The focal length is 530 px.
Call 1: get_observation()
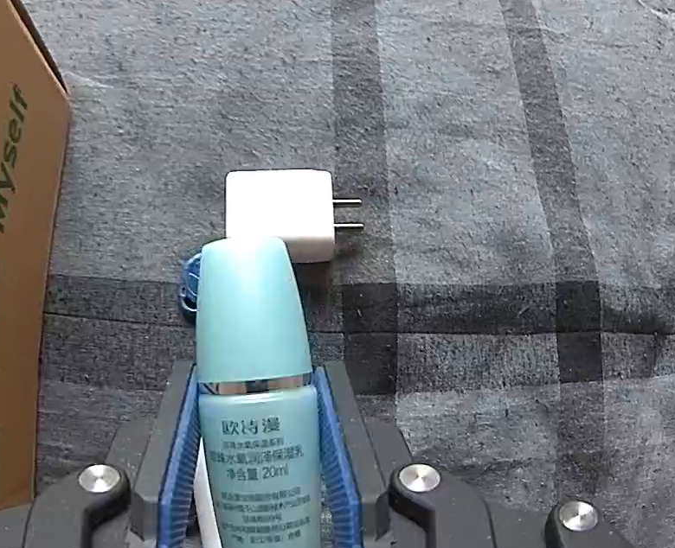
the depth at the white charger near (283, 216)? approximately 9.7 inches
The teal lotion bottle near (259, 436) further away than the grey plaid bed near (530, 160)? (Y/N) N
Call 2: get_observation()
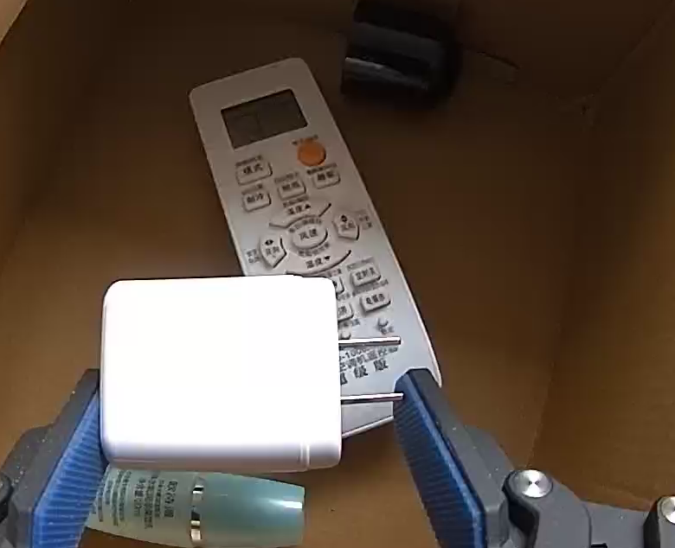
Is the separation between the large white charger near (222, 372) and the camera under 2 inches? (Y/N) N
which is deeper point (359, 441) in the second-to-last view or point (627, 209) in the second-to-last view point (627, 209) in the second-to-last view
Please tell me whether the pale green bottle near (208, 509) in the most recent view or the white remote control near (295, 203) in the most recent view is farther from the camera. the white remote control
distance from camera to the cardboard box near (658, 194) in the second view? approximately 5.6 inches
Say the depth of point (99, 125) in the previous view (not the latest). approximately 10.4 inches
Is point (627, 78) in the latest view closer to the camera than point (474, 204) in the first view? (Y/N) Y
